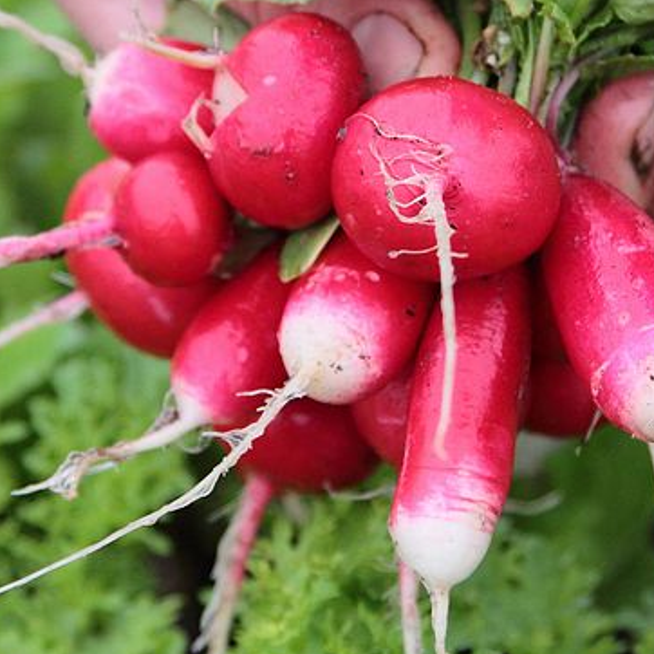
Prompt: need width of the red radish at pixel <447, 190>
I need it in centimetres. Just the number.
Response: 3.4

Prompt: Say the depth of the red radish at pixel <447, 190>. I need it in centimetres. Just the number.
Response: 37.7

